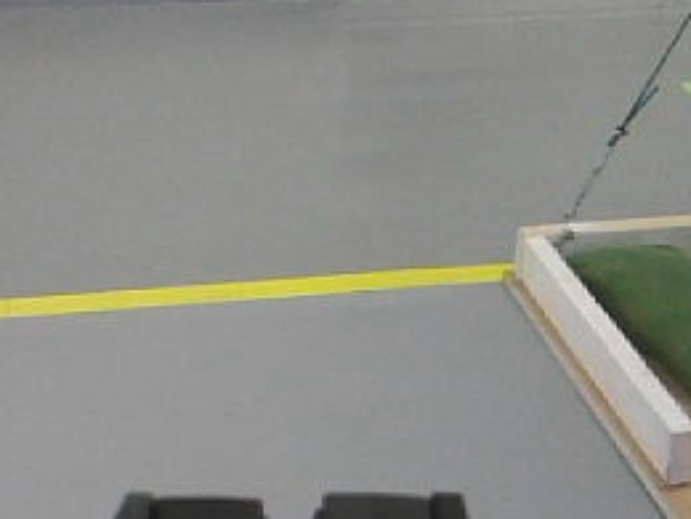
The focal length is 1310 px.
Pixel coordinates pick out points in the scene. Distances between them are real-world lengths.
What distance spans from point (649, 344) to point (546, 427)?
19.9 cm

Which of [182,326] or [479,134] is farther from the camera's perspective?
[479,134]

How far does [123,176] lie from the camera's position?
2.261 m

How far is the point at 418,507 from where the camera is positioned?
0.463 feet

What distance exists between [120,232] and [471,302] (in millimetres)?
571

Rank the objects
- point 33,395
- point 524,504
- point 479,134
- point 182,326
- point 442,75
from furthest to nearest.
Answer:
point 442,75 → point 479,134 → point 182,326 → point 33,395 → point 524,504

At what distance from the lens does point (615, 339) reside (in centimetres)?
167.6

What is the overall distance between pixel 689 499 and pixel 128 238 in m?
0.966

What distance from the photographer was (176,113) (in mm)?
2530

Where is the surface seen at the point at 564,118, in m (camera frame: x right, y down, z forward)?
(0.424, -0.273, 2.565)

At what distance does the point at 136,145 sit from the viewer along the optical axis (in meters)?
2.380

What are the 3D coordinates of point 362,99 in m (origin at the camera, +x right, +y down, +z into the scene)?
(0.034, -0.317, 2.617)

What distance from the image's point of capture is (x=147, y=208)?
2.158 m

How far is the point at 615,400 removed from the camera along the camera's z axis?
5.428 feet

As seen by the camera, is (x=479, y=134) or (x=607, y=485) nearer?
(x=607, y=485)

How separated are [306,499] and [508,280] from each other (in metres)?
0.604

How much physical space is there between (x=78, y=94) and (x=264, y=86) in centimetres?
37.3

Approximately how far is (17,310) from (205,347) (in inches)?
11.44

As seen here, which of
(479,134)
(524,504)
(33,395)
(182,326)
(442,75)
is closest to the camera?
(524,504)

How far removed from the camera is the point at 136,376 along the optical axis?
1.718m

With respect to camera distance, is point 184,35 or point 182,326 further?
point 184,35

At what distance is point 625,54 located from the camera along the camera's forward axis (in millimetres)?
2896

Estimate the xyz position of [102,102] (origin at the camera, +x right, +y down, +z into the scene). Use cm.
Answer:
(-47.7, -30.7, 256.1)
